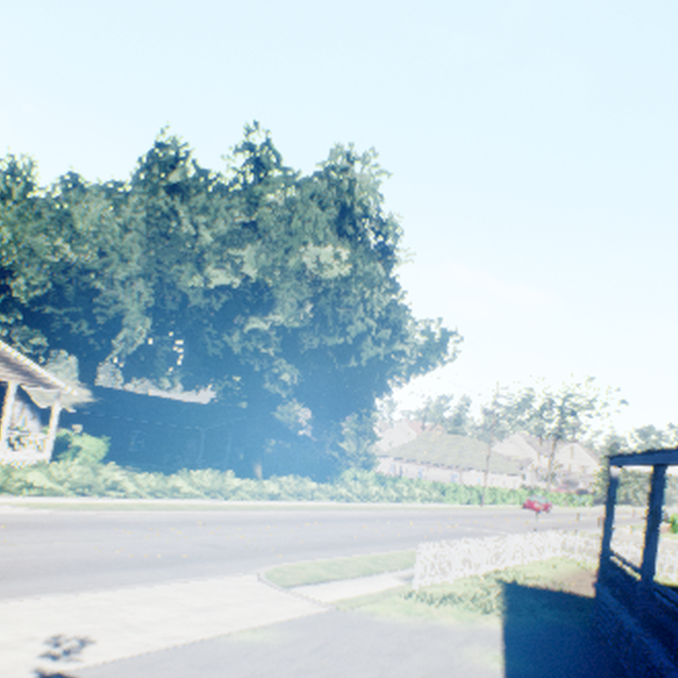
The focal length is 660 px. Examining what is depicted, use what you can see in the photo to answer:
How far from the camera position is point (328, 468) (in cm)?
6430

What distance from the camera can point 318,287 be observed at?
127 ft

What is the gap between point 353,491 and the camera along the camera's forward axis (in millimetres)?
43992

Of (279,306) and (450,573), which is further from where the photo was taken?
(279,306)

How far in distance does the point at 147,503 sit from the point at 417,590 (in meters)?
14.6

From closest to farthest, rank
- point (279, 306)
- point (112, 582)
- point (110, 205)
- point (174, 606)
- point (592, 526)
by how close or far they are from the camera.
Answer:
point (174, 606) < point (112, 582) < point (279, 306) < point (592, 526) < point (110, 205)

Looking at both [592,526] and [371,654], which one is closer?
[371,654]

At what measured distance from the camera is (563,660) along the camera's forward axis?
488 inches

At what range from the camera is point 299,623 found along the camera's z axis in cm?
1273

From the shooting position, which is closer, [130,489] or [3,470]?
[3,470]

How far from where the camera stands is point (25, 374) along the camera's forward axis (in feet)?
112

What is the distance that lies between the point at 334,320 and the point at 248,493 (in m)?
10.9

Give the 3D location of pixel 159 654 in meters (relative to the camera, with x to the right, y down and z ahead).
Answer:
(-2.79, 4.95, 10.00)

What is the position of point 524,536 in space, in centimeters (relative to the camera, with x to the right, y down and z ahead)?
(743, 795, 2520)

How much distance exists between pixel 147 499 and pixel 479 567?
50.9ft

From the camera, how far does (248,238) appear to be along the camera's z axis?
36436 millimetres

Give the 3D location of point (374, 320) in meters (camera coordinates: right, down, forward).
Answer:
(2.14, -0.90, 38.82)

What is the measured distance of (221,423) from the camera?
51004 millimetres

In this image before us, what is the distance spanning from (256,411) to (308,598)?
97.4 feet

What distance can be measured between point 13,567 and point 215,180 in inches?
1236

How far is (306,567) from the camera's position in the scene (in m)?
18.2

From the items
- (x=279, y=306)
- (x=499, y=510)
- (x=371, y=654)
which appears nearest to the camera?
(x=371, y=654)

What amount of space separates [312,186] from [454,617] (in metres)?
31.7
